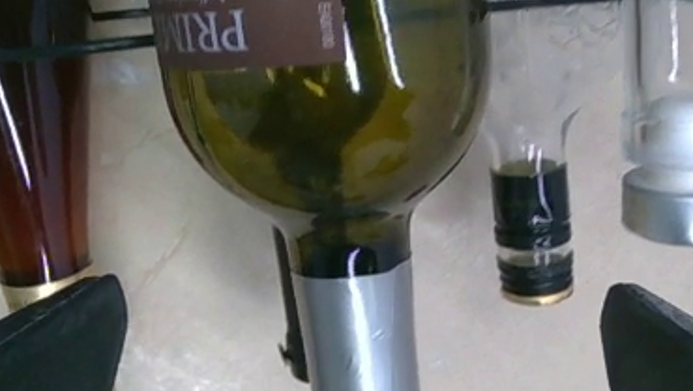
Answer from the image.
### Which is closer to the camera if you compare the spot at column 117, row 115 and the spot at column 607, row 335?
(A) the spot at column 607, row 335
(B) the spot at column 117, row 115
A

### How far is the spot at column 117, row 115 to the spot at column 525, row 246?
(A) 16.5 cm
(B) 33.7 cm
(C) 68.8 cm
(D) 8.1 cm
A

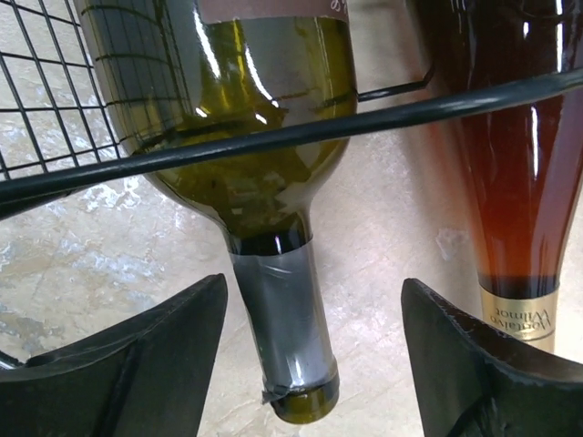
### Which is closer to the camera if you compare the spot at column 517, row 163 and the spot at column 76, row 127?
(A) the spot at column 76, row 127
(B) the spot at column 517, row 163
B

### How far is the spot at column 97, row 107 to the spot at column 386, row 184?
(A) 6.3 cm
(B) 13.1 cm
(C) 3.0 cm
B

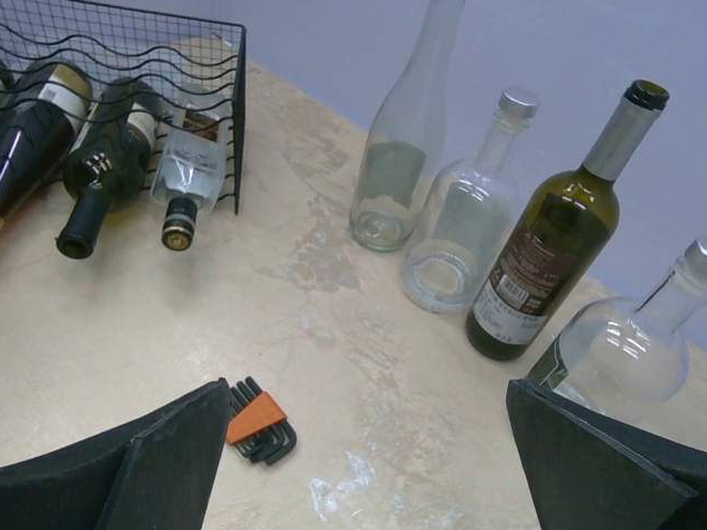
### Which is closer to the camera if you compare the spot at column 136, row 34 and the spot at column 582, row 207?
(A) the spot at column 136, row 34
(B) the spot at column 582, row 207
B

### How far is the spot at column 136, row 34 to the spot at column 582, row 207?
(A) 124.4 cm
(B) 82.7 cm
B

